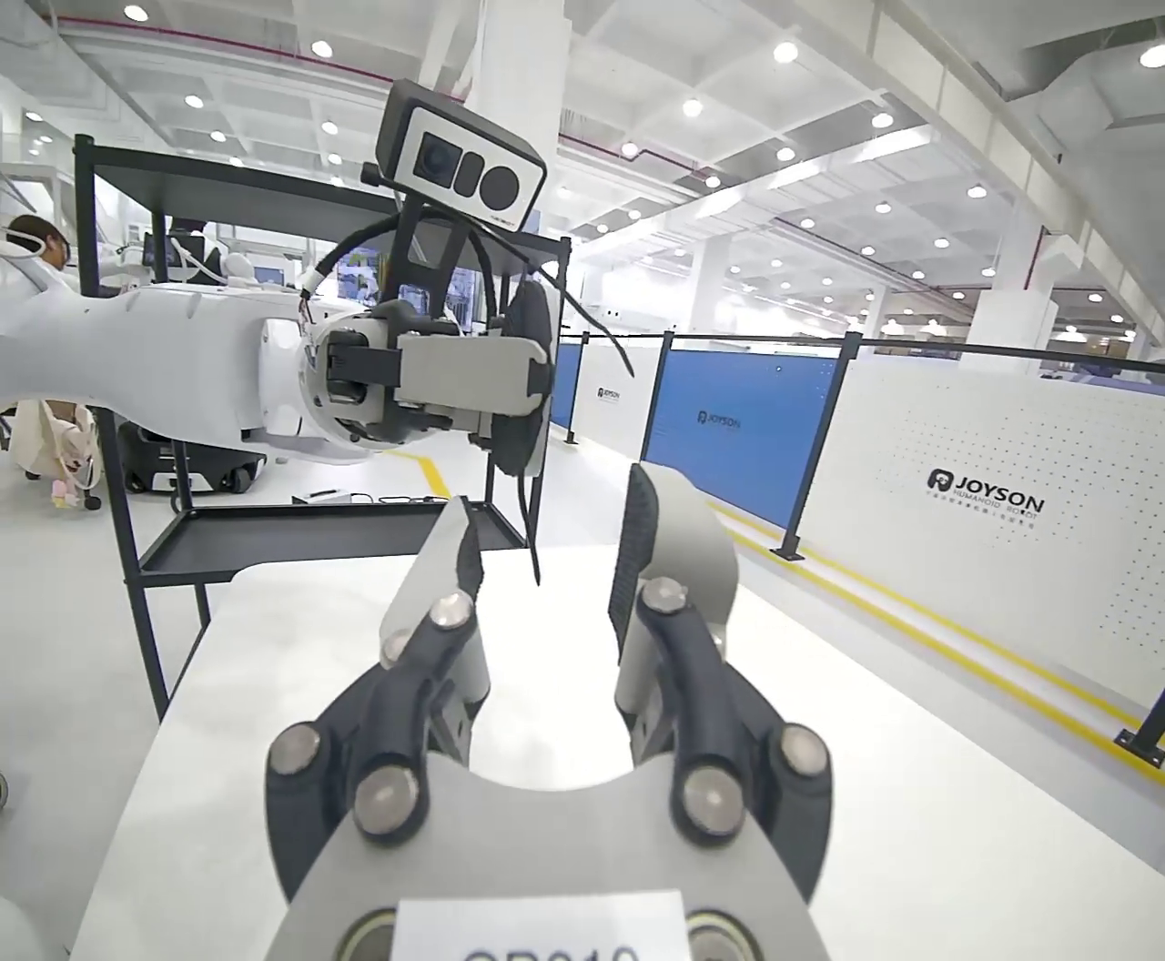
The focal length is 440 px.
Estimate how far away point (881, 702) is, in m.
0.39
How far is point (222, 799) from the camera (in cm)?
23.3
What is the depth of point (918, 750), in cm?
33.7
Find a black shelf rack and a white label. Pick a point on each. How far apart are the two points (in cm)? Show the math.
Black shelf rack: pixel (204, 545), depth ≈ 81.1 cm
White label: pixel (644, 925), depth ≈ 4.7 cm
Difference in the image plane ≈ 69.7 cm
Depth difference = 81.1 - 4.7 = 76.4 cm
Distance = √(difference in the image plane² + depth difference²) = √(69.7² + 76.4²) = 103.4 cm
